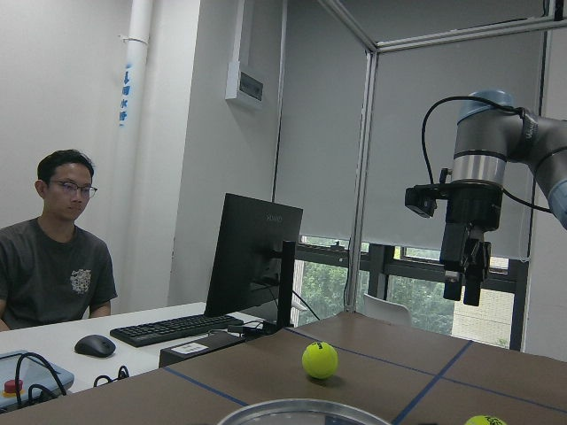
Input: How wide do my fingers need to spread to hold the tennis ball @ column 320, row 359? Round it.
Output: Approx. 7 centimetres.
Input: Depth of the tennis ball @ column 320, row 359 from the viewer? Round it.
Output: Approx. 76 centimetres.
